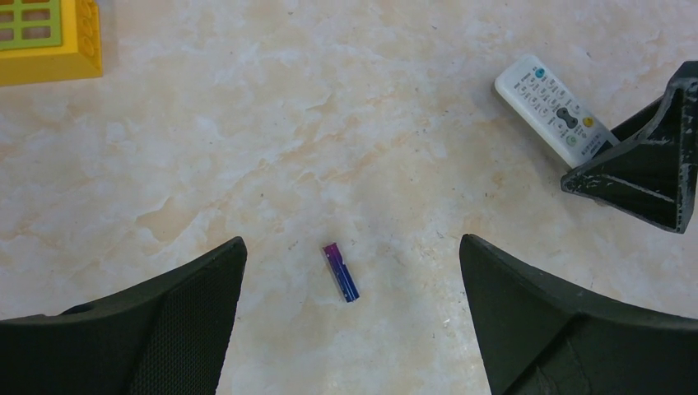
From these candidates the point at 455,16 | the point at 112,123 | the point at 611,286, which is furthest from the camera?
the point at 455,16

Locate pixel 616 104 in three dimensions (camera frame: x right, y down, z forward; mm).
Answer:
(248, -89, 333)

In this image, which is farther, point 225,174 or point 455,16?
point 455,16

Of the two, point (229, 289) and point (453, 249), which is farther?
point (453, 249)

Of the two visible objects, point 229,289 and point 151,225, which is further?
point 151,225

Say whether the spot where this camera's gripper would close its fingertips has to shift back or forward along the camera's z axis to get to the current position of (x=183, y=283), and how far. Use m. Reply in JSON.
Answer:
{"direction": "back", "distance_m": 0.057}

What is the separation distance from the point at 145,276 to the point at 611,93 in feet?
1.409

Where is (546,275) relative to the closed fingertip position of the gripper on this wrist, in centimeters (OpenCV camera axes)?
(5.6, 0.3, -4.7)

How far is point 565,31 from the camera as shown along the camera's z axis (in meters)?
0.346

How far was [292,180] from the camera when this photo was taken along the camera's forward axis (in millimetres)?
274

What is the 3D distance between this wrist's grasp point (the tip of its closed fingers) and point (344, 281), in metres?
0.112

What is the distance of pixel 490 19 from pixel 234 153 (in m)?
0.269

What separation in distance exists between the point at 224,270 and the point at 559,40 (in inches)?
14.71

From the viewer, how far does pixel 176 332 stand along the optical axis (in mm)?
87

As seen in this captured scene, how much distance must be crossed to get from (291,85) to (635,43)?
0.347 metres

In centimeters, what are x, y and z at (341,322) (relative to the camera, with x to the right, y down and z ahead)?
(-1.0, 8.9, 25.5)

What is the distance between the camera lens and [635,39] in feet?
1.165

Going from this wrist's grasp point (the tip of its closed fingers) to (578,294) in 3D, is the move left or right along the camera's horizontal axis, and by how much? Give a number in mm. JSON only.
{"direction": "right", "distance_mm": 55}

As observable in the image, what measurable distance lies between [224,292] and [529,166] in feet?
0.902

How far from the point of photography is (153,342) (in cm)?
7.7

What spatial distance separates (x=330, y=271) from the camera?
0.262 meters

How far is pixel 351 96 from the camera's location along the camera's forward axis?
297 millimetres

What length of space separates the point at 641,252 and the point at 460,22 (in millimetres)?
258

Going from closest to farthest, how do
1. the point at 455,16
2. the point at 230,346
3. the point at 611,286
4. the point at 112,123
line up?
the point at 230,346, the point at 112,123, the point at 611,286, the point at 455,16

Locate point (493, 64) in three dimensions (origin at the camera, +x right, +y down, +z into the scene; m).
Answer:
(0.127, -0.122, 0.325)

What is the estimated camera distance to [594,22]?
0.354 metres

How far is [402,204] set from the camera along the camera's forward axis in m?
0.281
